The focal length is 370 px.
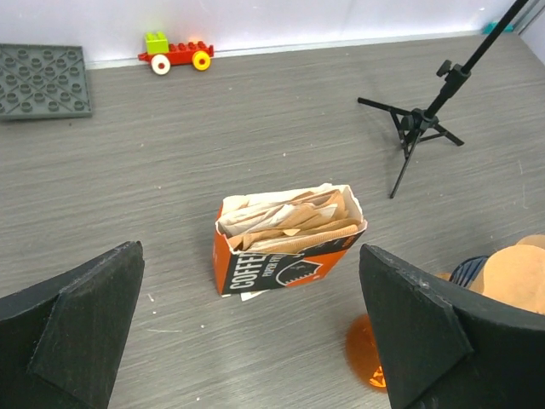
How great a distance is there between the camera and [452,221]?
1.803 ft

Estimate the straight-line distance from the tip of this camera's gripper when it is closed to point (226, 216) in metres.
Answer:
0.190

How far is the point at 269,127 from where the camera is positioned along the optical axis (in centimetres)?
56.5

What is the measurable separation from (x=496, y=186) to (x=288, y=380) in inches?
17.78

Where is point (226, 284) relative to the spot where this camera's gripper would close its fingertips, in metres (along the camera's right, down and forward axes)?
(-0.041, 0.067, 0.246)

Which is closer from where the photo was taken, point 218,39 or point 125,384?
point 125,384

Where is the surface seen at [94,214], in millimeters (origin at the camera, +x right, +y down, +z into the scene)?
(-220, 12, 445)

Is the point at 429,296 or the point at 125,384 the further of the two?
the point at 125,384

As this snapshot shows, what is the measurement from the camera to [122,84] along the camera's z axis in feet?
1.801

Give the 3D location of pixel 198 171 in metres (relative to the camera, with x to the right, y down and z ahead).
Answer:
(-0.101, -0.045, 0.503)

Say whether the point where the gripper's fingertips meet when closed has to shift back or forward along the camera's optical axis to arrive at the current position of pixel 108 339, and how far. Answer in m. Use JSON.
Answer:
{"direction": "back", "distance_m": 0.036}

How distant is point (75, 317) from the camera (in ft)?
0.301

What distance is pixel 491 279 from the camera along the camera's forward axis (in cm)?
24.4

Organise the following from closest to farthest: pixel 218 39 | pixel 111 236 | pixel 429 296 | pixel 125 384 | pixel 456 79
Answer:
pixel 429 296, pixel 125 384, pixel 111 236, pixel 456 79, pixel 218 39

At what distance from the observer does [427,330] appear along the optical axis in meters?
0.093

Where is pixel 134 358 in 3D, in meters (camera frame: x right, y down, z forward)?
(-0.146, 0.163, 0.380)

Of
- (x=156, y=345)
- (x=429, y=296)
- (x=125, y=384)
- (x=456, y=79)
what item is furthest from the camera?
(x=456, y=79)

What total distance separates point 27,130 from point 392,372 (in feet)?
1.770

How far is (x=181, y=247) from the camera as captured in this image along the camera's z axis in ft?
1.468

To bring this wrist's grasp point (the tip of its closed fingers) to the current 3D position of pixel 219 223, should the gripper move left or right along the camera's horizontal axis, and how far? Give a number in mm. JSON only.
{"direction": "left", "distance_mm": 40}

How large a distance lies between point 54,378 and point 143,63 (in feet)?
1.913

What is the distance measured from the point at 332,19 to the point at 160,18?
1.007 feet

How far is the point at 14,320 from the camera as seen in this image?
2.71 inches

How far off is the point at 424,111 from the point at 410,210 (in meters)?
0.145

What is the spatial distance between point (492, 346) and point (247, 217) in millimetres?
278

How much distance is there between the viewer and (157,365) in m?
0.381

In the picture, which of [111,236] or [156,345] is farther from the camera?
[111,236]
